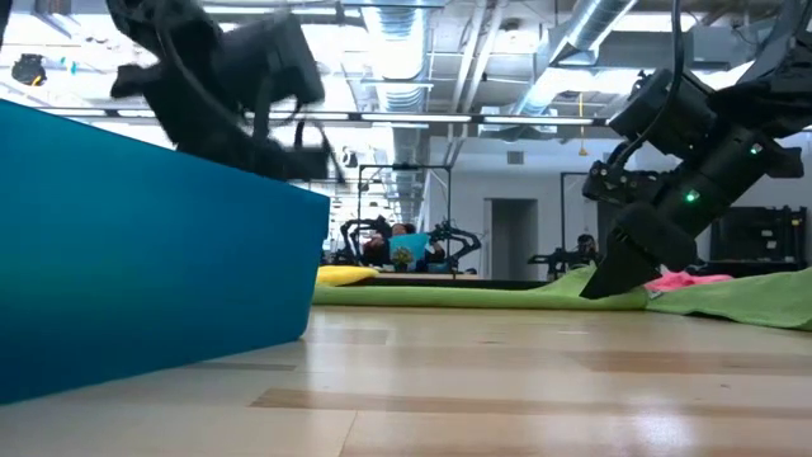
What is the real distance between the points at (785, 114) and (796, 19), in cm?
10.0
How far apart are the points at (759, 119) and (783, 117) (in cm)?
1.7
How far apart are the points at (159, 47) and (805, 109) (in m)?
0.53
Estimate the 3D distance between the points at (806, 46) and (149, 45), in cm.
54.9
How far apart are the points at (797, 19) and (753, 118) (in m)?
0.10
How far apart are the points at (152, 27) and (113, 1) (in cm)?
3.8
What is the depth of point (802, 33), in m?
0.36
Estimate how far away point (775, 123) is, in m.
0.36
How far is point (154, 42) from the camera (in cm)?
31.5
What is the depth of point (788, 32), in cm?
37.7
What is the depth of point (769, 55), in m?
0.39
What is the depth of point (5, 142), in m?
0.40
